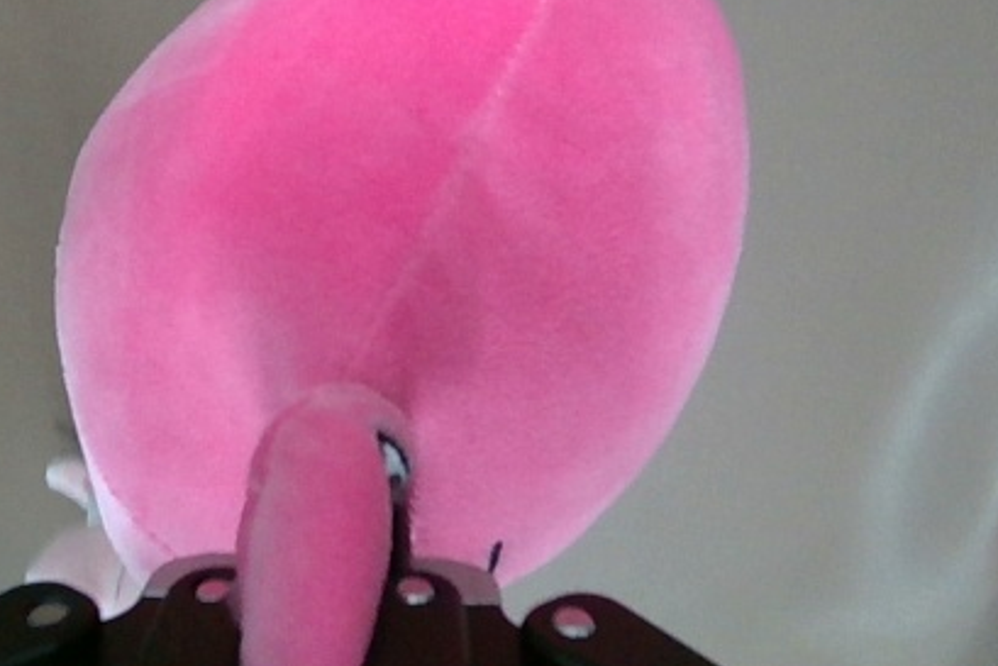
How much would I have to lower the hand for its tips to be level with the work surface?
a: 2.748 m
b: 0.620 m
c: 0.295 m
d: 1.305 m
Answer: c
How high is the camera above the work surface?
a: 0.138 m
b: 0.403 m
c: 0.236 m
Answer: b
